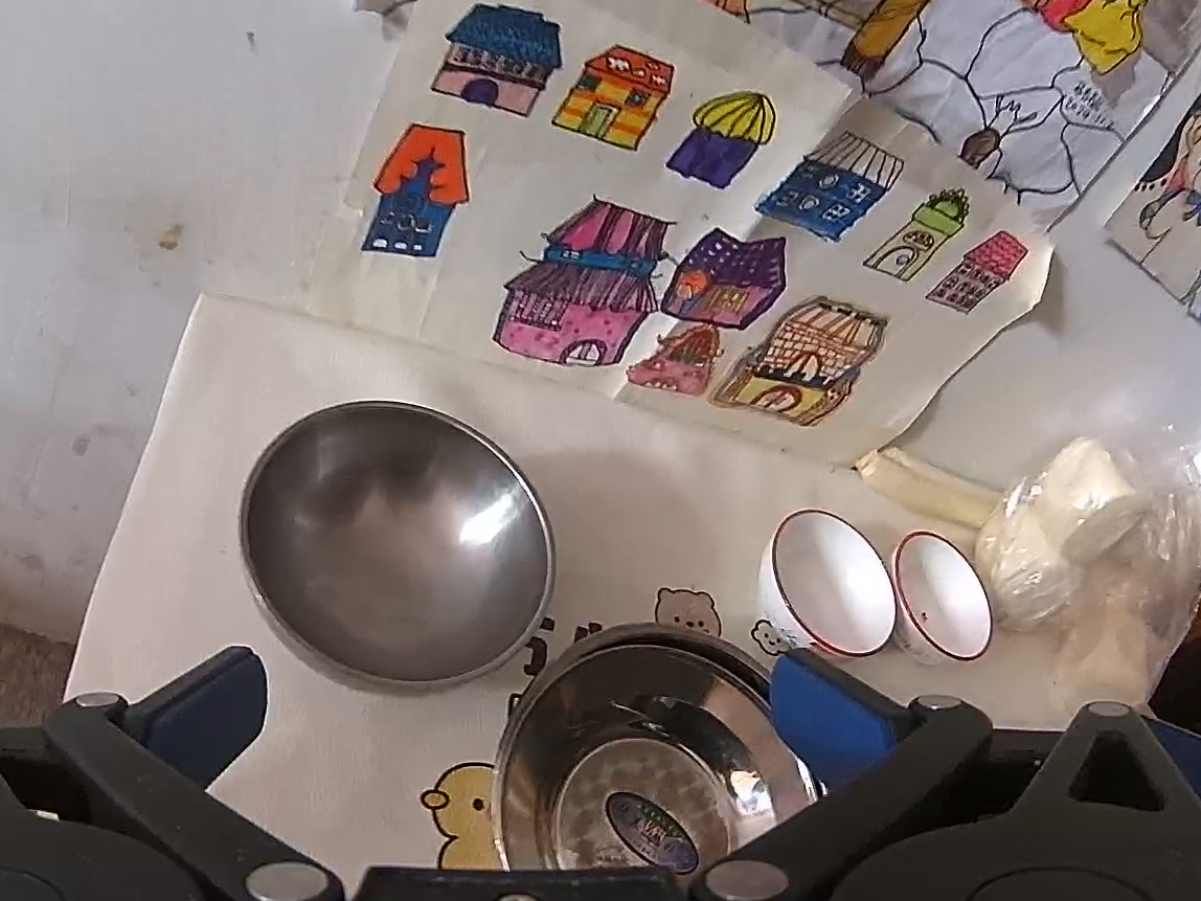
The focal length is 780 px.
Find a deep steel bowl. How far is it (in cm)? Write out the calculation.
Location: (395, 543)
Opposite edges: (241, 544), (552, 544)
Size in pixels = 552 - 241 = 311 px
Actual size ~ 12.3 cm
Distance from the camera = focal length * actual size / size in pixels = 780 * 12.3 / 311 = 30.8 cm
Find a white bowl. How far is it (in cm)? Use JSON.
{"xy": [936, 586], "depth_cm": 44.8}
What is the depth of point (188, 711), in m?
0.106
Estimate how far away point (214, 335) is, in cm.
37.0
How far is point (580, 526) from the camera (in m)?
0.391
